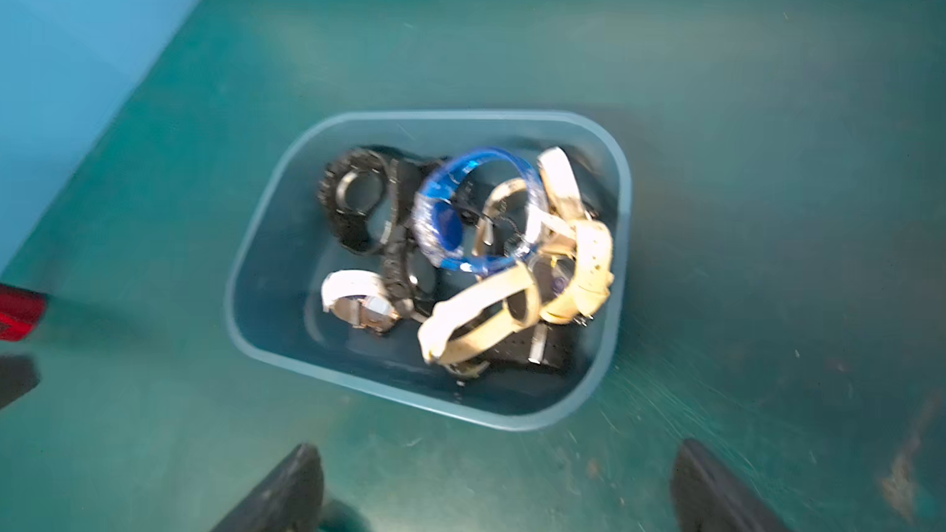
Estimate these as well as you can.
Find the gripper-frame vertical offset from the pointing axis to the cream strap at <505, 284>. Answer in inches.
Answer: The TCP, moving up or down in the tool frame to center on the cream strap at <505, 284>, needs to go 1.3 in down.
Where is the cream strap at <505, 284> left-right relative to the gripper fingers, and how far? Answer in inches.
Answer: 0.4 in right to line up with the cream strap at <505, 284>.
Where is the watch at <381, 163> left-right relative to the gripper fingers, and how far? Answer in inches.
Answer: 2.9 in left to line up with the watch at <381, 163>.
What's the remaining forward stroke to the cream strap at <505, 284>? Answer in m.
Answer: About 0.132 m along the axis.
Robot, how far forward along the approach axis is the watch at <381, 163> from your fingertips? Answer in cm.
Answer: Roughly 22.2 cm ahead of the tips.
